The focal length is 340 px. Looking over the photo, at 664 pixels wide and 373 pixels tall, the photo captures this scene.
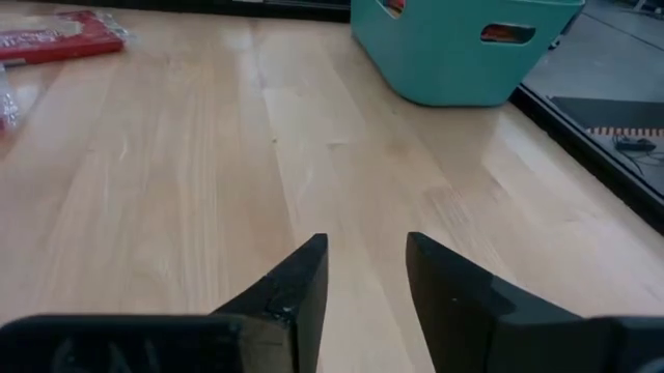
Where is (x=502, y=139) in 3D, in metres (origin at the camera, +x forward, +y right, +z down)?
(0.348, 0.176, -0.051)

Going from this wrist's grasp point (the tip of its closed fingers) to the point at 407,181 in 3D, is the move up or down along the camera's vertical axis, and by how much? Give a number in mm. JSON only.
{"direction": "up", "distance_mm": 24}

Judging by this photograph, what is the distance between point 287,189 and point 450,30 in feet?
0.67

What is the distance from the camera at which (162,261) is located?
0.636 feet

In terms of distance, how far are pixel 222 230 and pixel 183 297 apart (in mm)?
49

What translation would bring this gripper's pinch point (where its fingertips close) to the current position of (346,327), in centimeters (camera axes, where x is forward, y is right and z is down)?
(7.4, -0.4, 5.8)

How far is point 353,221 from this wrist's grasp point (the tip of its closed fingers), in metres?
0.13

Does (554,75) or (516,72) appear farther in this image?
(554,75)

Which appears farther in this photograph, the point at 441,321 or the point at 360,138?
the point at 360,138

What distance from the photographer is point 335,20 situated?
0.52m

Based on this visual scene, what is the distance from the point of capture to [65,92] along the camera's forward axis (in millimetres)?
294

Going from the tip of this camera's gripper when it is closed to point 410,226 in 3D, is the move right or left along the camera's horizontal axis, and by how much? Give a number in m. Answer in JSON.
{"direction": "right", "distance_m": 0.045}

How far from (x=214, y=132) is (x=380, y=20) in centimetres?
22.2

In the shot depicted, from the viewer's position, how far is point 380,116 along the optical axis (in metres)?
0.34

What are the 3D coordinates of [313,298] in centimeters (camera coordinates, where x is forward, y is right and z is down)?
(7.5, -0.5, 2.5)

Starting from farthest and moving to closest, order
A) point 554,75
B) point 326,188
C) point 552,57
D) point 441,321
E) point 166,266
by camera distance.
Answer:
point 552,57
point 554,75
point 326,188
point 166,266
point 441,321

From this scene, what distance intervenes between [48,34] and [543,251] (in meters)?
0.49

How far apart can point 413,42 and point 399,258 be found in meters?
0.21

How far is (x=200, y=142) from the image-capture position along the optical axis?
0.27 meters

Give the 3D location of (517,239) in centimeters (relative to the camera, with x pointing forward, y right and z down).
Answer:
(24.9, 13.7, 3.9)

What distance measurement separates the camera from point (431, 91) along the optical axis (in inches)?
13.79

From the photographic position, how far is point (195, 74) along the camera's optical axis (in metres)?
0.35

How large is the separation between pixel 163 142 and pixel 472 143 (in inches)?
11.13

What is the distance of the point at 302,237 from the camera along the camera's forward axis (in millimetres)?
221

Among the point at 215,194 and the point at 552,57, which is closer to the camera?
the point at 215,194

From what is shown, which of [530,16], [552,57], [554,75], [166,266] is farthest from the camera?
[552,57]

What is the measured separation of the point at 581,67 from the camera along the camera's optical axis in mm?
3057
